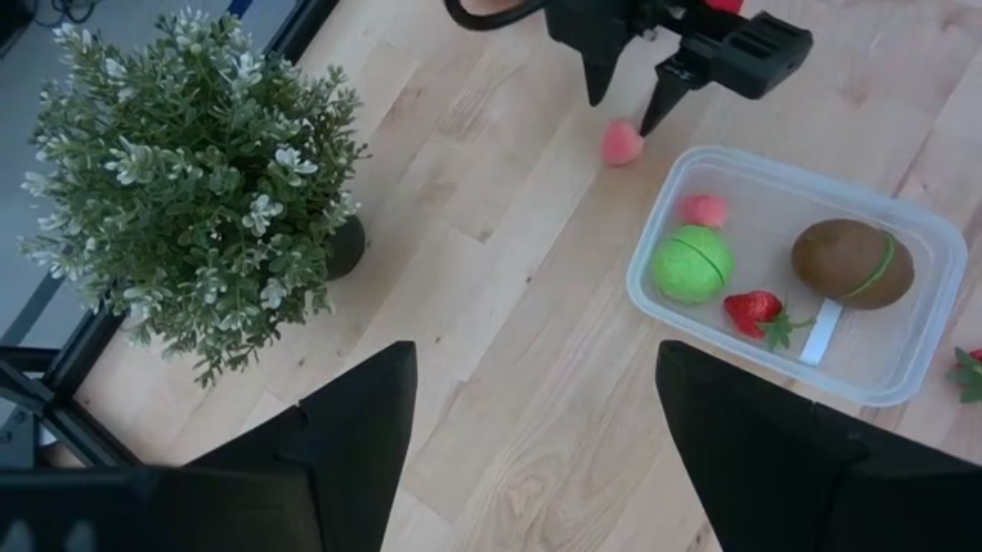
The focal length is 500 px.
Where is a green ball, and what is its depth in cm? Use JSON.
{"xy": [694, 255], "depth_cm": 32.3}
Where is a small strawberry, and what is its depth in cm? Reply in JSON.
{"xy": [755, 308], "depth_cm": 32.1}
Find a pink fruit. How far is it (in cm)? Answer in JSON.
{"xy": [622, 144], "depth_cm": 37.8}
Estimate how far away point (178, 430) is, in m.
0.418
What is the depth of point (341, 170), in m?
0.289
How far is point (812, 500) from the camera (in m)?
0.061
